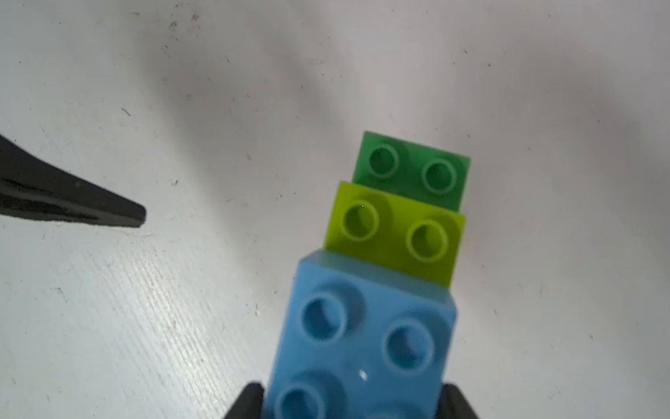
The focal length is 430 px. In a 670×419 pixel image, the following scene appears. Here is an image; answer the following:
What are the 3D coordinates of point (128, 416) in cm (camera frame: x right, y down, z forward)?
(-12.4, 11.5, 27.1)

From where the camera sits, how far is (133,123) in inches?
10.55

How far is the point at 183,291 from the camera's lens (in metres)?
0.27

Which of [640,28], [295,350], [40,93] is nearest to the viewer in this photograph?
[295,350]

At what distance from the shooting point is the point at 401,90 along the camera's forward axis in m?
0.26

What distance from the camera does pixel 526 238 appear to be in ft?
0.82

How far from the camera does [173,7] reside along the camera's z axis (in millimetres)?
264

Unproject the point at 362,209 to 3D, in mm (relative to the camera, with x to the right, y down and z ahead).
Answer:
(7, 0, 98)

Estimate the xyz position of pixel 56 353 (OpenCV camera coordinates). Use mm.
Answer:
(-171, 81, 274)

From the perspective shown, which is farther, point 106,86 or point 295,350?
point 106,86

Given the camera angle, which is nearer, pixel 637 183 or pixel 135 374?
pixel 637 183

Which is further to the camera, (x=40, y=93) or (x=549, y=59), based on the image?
(x=40, y=93)

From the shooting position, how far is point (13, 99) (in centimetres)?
27.4

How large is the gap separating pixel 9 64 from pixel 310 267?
0.974 ft

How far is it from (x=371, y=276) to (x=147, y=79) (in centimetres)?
23.7

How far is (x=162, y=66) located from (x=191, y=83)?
2.2 cm

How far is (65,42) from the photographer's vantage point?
27.0 centimetres

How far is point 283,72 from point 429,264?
19.4 centimetres

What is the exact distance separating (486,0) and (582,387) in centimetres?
21.8

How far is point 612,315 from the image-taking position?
0.25 m

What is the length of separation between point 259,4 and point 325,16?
43 mm

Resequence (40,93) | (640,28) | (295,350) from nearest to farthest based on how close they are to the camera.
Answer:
(295,350) < (640,28) < (40,93)

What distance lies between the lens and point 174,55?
265 mm
